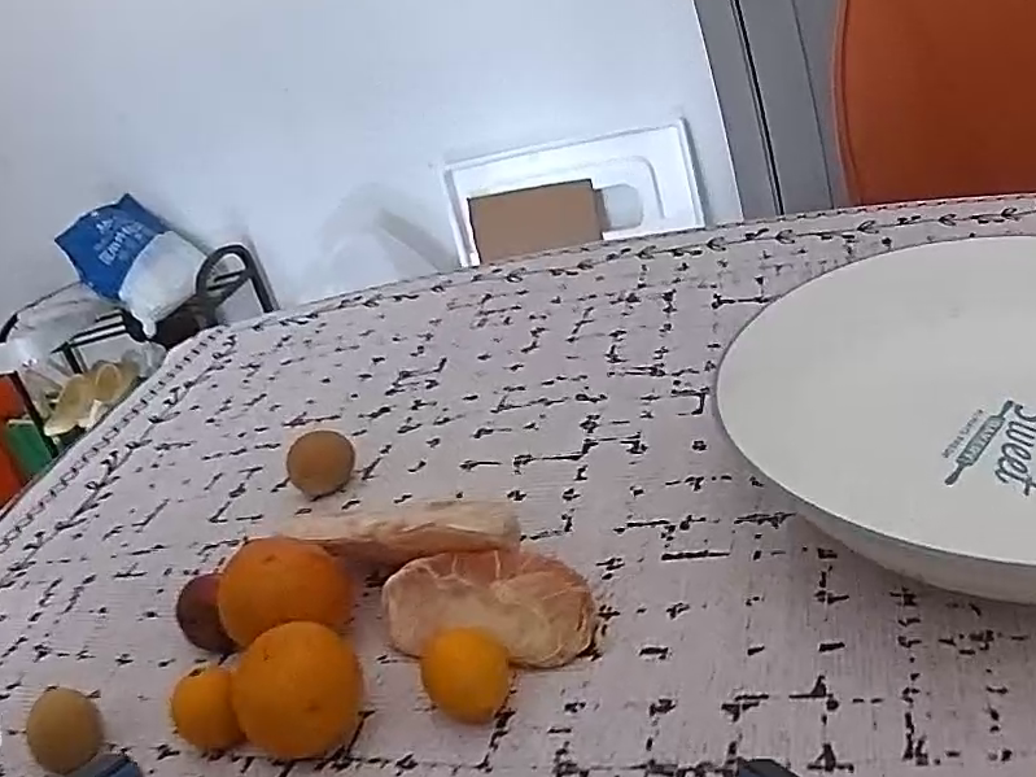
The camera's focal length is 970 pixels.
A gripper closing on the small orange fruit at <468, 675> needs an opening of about 2.5 centimetres.
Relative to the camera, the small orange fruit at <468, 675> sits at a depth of 25.7 centimetres.
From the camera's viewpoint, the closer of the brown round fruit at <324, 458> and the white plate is the white plate.
